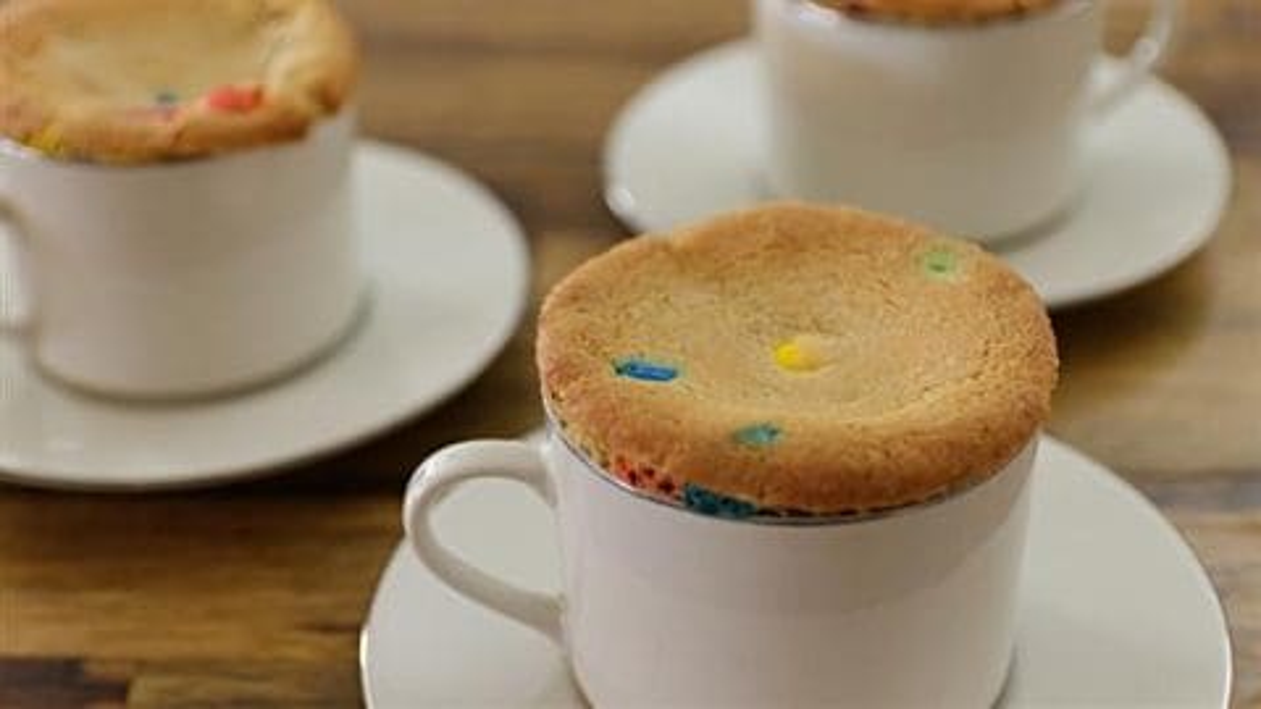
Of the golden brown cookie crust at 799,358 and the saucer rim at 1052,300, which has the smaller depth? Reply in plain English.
The golden brown cookie crust, by the look of it.

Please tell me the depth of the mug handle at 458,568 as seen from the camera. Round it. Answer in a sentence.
It's about 59 centimeters away.

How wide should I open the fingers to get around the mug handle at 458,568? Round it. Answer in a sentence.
I'd estimate 3 centimeters.

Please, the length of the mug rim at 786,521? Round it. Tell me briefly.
Probably 8 centimeters.

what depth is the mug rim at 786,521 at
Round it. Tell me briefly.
Estimated at 54 centimeters.

